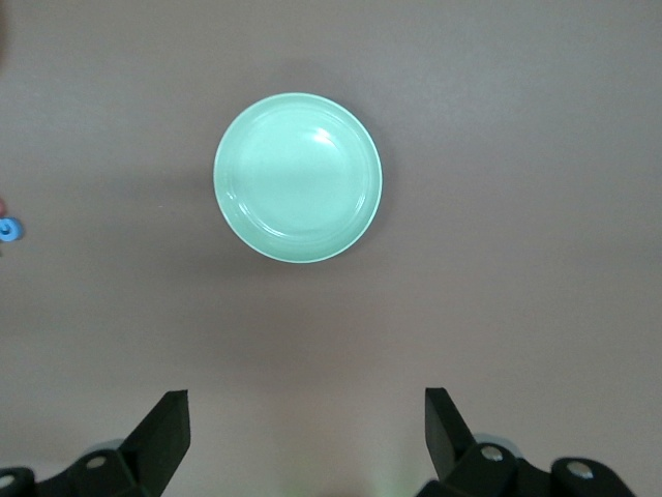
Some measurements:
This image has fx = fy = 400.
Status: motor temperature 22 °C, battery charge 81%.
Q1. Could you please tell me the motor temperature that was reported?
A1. The reported motor temperature is 22 °C.

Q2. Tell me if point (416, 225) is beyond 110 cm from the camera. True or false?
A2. false

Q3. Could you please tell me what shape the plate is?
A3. Round.

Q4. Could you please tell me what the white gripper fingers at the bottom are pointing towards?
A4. The gripper fingers at the bottom are actually black, not white, and they point up towards the plate's side of the picture.

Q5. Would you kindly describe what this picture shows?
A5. A mint green plate sits on a plain greyish surface, with two black gripper fingers at the bottom and a small blue object partly in view at the left edge.

